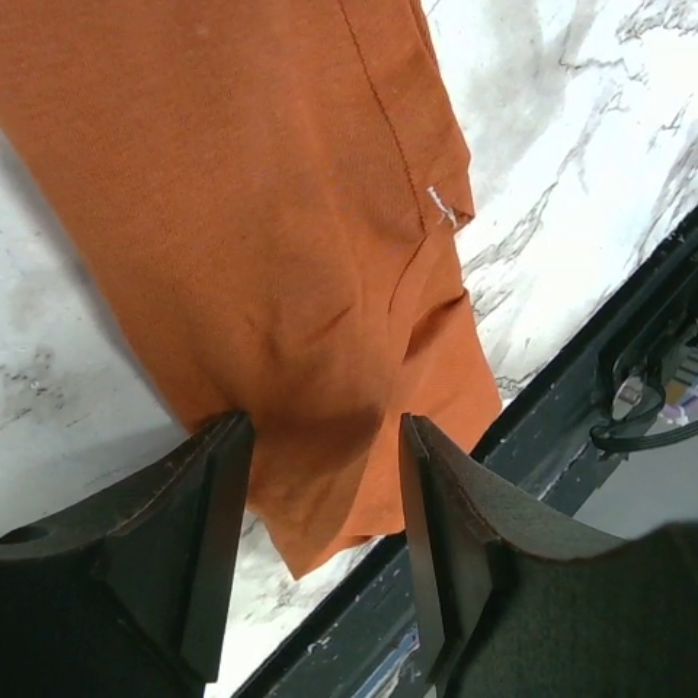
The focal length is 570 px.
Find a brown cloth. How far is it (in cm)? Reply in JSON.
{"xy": [250, 166], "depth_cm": 11.5}
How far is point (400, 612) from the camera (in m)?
0.263
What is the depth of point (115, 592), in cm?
6.6
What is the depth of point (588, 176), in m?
0.215
